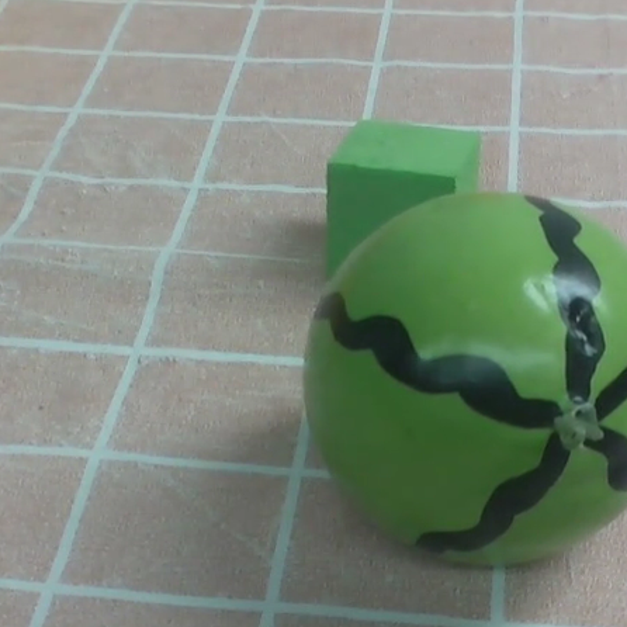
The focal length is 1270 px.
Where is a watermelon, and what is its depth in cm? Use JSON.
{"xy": [491, 380], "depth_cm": 23.8}
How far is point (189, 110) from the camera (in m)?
0.429
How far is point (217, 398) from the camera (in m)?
0.325
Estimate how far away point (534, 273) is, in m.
0.243
